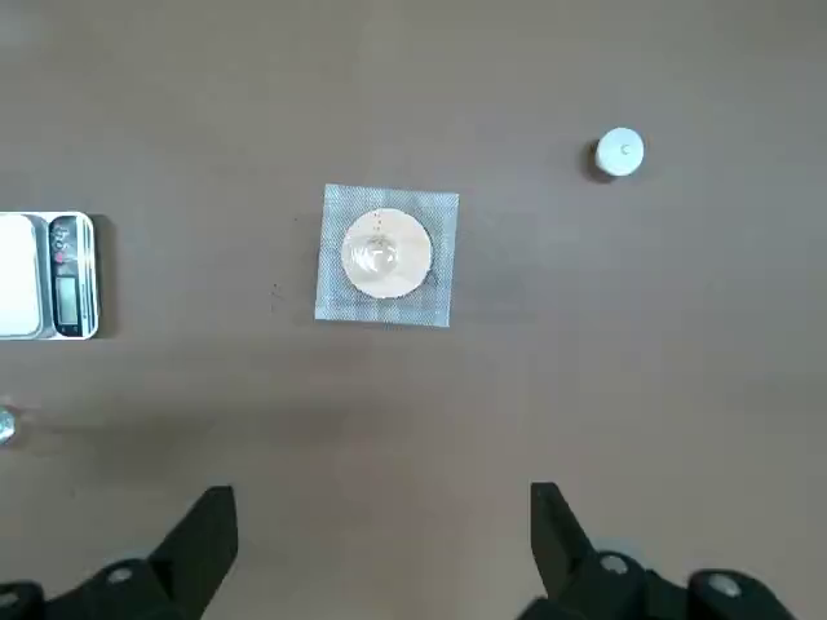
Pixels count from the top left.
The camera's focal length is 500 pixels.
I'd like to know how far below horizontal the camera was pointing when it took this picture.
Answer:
86 degrees
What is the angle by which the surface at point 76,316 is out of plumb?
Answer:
86 degrees
